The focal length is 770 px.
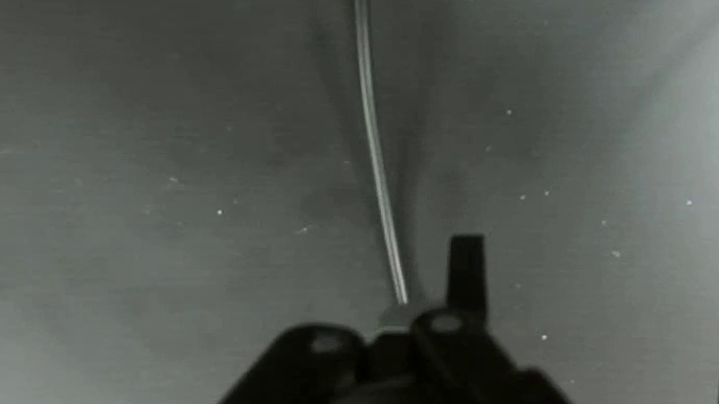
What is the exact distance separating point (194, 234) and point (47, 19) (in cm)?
8.3

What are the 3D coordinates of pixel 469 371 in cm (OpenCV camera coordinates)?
(1.5, 2.4, 10.6)

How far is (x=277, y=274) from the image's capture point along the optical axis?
0.28m

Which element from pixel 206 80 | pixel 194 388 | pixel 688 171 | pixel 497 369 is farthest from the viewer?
pixel 194 388

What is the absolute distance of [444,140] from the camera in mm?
250

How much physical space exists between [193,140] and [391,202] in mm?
69

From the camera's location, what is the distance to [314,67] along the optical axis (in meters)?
0.25

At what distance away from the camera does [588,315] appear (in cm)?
26.0

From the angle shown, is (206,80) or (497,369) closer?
(497,369)

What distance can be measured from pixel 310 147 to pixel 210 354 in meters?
0.09

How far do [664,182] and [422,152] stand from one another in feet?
0.26

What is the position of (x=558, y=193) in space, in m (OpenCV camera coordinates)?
(0.066, -0.003, 0.248)

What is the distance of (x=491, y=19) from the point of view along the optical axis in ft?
0.77

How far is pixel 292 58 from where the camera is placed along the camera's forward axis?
0.25 metres

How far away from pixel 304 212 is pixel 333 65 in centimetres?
5.2

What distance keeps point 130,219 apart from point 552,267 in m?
0.15

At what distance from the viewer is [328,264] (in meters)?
0.27

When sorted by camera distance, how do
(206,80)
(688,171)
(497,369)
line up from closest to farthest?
(497,369) < (688,171) < (206,80)

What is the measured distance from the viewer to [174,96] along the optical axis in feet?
0.86

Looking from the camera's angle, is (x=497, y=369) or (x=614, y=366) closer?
(x=497, y=369)

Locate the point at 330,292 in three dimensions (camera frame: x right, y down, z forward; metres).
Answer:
(-0.010, 0.032, 0.276)

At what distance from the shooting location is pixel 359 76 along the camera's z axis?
248mm
